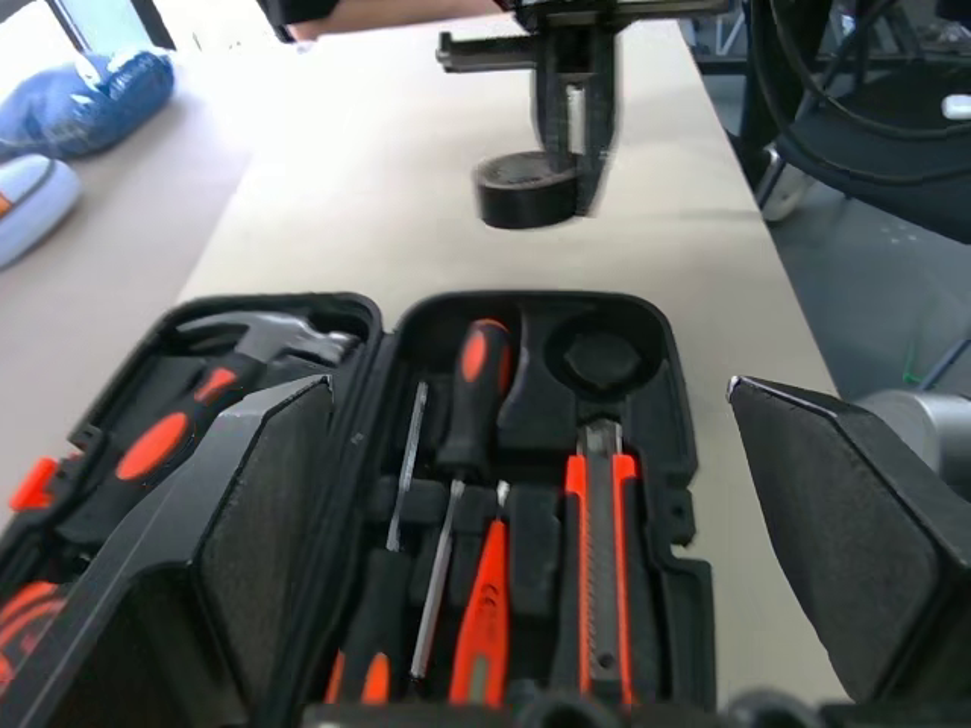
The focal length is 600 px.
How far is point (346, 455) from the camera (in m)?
0.260
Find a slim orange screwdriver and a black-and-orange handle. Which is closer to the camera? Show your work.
Slim orange screwdriver: at (477, 674), depth: about 20.5 cm
Black-and-orange handle: at (483, 370), depth: about 28.6 cm
Depths: 20.5 < 28.6
Closer to the camera: slim orange screwdriver
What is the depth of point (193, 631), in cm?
6.1
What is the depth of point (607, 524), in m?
0.235
